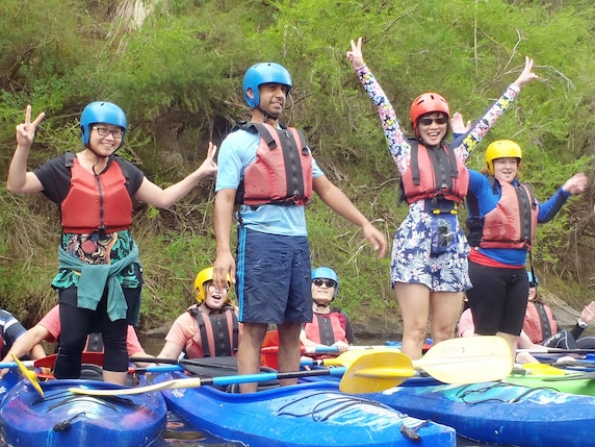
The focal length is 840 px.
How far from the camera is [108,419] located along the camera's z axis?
13.2 ft

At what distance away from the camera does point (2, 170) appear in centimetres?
1159

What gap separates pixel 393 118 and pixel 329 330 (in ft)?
7.86

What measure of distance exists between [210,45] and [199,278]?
7.70 metres

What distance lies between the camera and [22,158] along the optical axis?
13.4ft

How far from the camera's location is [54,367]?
463 cm

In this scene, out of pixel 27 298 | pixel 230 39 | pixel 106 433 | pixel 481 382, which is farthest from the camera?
pixel 230 39

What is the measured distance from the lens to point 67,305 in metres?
4.20

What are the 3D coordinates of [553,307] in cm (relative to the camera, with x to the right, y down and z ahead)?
(429, 141, 1418)

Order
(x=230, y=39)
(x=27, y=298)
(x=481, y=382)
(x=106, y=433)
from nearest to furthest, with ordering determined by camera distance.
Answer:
(x=106, y=433) < (x=481, y=382) < (x=27, y=298) < (x=230, y=39)

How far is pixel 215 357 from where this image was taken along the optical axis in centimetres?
557

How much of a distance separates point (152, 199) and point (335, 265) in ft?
25.4

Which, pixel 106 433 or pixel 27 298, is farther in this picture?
pixel 27 298

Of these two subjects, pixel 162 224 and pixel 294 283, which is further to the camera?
pixel 162 224

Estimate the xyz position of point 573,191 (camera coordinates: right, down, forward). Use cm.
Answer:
(177, -21, 546)

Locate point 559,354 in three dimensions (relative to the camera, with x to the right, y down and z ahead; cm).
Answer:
(205, 103, 663)

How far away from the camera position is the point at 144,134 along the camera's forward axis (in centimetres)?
1282

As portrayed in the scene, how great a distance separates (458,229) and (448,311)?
479mm

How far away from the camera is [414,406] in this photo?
4.98 m

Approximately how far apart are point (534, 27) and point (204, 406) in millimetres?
11649

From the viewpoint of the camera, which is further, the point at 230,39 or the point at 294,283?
the point at 230,39

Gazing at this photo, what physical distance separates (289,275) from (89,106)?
136cm

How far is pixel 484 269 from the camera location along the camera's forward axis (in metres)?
5.32
